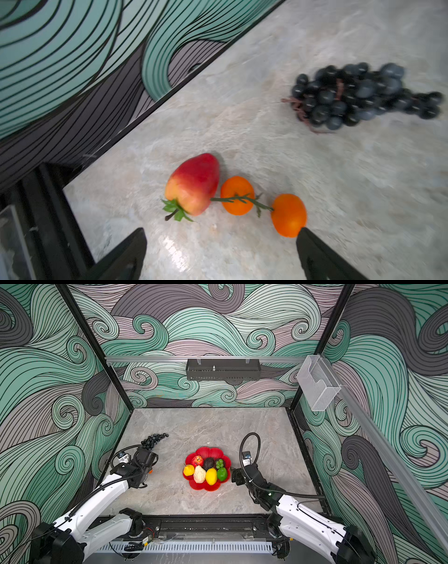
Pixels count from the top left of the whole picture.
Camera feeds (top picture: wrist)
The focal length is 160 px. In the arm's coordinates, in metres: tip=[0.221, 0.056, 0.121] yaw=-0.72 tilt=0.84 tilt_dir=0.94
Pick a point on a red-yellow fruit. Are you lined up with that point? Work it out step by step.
Red-yellow fruit: pixel (194, 184)
Going straight down, the gripper lands at: (228, 220)
Error right in the image ~ -0.034 m
Error up in the image ~ 0.036 m
Image right, in the arm's axes = (cos(yaw), sin(yaw)) = (cos(-0.72), sin(-0.72)) = (0.752, -0.659)
Image up, in the arm's axes = (-sin(yaw), cos(yaw)) = (0.659, 0.752)
Move = error right * image right + error up * image up = -0.034 * (0.752, -0.659) + 0.036 * (0.659, 0.752) = (-0.002, 0.049) m
Goal = tip + move = (0.221, 0.056) + (-0.002, 0.049) = (0.219, 0.105) m
Distance to move = sqrt((-0.002)**2 + 0.049**2) = 0.049 m
Lined up (within 0.02 m)? 0.049 >= 0.02, so no
